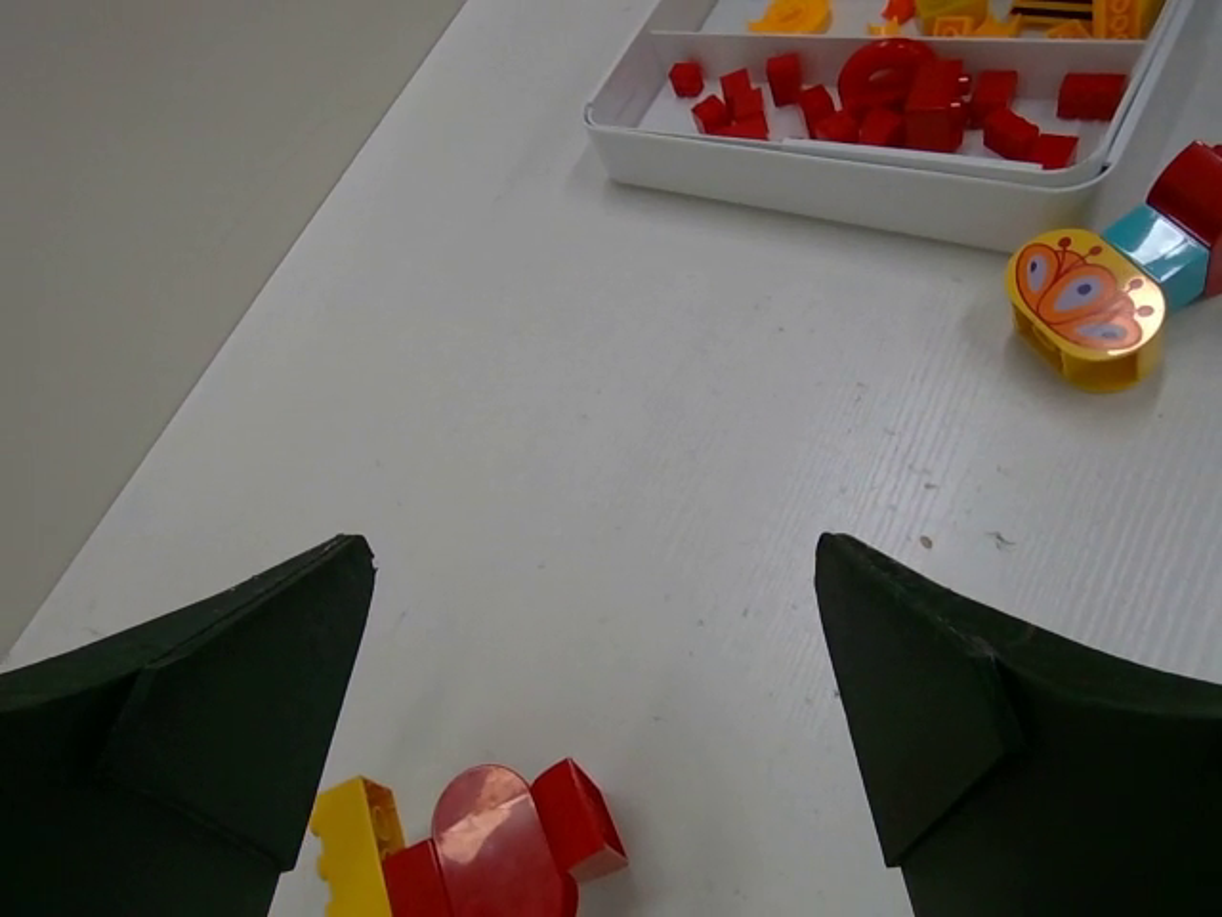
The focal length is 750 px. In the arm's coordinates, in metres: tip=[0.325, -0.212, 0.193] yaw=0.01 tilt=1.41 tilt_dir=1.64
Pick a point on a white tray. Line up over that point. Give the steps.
White tray: pixel (974, 199)
Going straight down, the gripper lands at: (778, 713)
Error right in the picture ~ 0.117 m
Error up in the picture ~ 0.198 m
Picture right, in the arm's axes = (cos(yaw), sin(yaw)) = (cos(0.01), sin(0.01)) = (1.000, 0.010)
Picture up, in the arm's axes = (-sin(yaw), cos(yaw)) = (-0.010, 1.000)
Move = error right * picture right + error up * picture up = 0.117 * (1.000, 0.010) + 0.198 * (-0.010, 1.000) = (0.115, 0.199) m
Target = tip + move = (0.325, -0.212) + (0.115, 0.199) = (0.440, -0.013) m
Distance to move = sqrt(0.115**2 + 0.199**2) = 0.230 m
Lined up already (within 0.02 m)? 0.230 >= 0.02, so no
